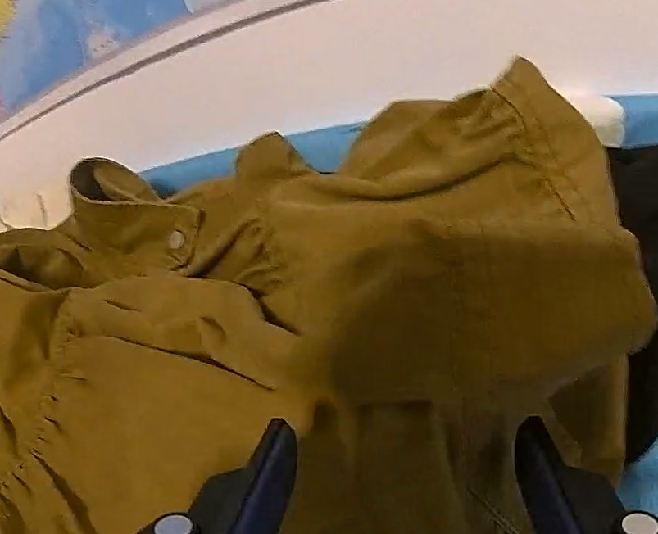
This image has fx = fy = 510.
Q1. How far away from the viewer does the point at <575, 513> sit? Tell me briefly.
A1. 7.1 centimeters or so.

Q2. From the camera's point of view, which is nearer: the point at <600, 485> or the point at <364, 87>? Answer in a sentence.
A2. That's the point at <600, 485>.

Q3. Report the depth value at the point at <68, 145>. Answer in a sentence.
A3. It's roughly 44.9 centimeters from the lens.

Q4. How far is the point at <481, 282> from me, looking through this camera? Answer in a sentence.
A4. That's 10.4 centimeters.

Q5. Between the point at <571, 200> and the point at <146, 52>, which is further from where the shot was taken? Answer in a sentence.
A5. The point at <146, 52> is further.

